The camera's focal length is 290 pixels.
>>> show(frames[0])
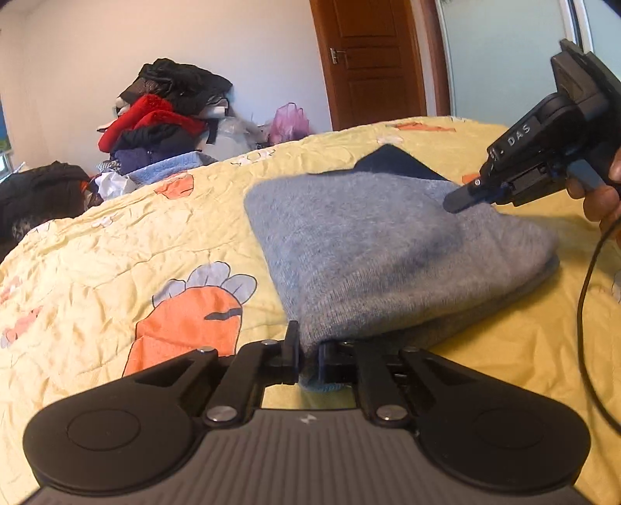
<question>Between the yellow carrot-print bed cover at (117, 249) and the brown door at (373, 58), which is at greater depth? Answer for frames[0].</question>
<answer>the brown door</answer>
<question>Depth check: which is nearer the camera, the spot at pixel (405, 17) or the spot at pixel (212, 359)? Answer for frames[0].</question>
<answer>the spot at pixel (212, 359)</answer>
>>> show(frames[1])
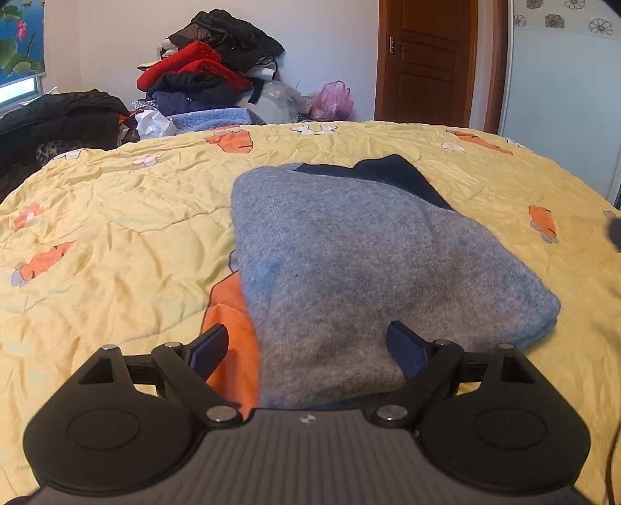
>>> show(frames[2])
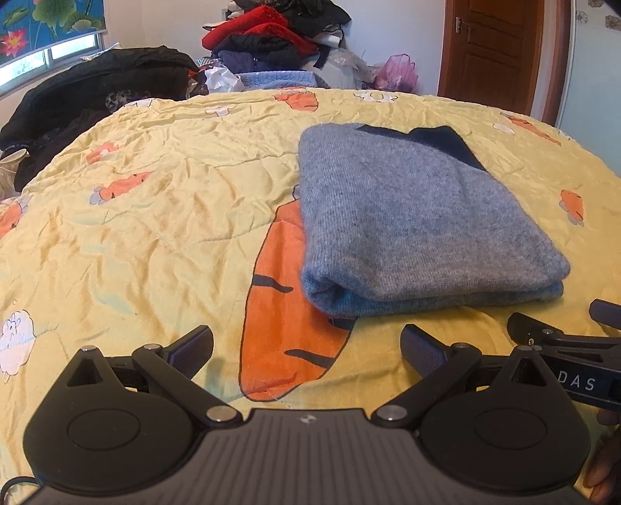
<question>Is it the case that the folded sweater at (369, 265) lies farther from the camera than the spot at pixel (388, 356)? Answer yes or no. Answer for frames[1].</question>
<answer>yes</answer>
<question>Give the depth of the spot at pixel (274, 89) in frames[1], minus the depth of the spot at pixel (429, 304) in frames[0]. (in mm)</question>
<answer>1528 mm</answer>
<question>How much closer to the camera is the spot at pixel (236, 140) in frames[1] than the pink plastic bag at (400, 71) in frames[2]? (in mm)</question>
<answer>1155 mm</answer>
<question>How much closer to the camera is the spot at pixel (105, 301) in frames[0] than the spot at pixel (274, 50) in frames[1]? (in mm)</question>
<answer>1534 mm</answer>
